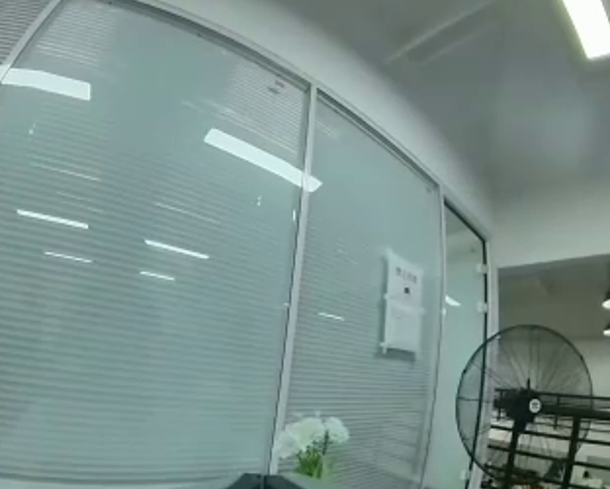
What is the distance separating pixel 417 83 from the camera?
7.059ft

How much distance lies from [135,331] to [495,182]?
10.831 ft

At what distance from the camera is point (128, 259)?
710 mm

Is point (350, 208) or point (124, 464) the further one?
point (350, 208)

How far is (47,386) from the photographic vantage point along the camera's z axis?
48.8 centimetres

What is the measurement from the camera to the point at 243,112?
109.5 cm

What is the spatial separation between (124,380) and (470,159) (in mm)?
2935

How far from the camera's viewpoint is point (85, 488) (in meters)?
0.426

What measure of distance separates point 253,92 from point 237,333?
919mm

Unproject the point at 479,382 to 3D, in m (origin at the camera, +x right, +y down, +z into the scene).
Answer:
(0.915, 0.636, 1.304)

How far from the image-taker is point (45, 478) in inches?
15.58

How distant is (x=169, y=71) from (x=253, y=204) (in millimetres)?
557

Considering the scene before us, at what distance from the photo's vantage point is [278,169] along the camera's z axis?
3.679 ft

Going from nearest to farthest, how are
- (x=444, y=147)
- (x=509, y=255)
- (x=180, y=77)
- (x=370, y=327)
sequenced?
(x=180, y=77)
(x=370, y=327)
(x=444, y=147)
(x=509, y=255)

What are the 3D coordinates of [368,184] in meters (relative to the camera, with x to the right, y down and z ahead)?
(0.299, -0.286, 1.457)

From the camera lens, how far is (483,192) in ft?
8.553

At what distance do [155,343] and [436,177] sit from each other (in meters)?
1.918

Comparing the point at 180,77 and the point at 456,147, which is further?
the point at 456,147

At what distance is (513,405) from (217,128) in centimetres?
174.3

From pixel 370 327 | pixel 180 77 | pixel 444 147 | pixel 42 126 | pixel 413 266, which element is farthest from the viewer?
pixel 444 147

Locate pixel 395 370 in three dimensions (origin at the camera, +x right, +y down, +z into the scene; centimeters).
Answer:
(44.6, 57.0, 129.3)

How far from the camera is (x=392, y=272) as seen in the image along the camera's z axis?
55.54 inches

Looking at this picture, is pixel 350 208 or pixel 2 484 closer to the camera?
pixel 2 484
